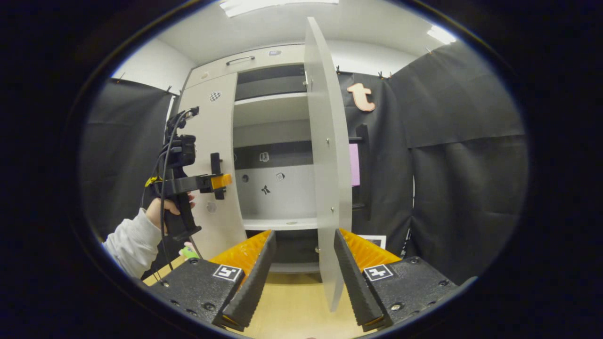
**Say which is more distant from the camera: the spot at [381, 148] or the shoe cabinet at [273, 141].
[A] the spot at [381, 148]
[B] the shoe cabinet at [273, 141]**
A

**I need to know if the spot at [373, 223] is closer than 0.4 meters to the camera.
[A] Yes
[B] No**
B

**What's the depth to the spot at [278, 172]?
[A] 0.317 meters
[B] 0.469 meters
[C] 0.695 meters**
C

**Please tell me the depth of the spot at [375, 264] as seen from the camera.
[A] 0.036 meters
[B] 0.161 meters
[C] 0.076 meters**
C

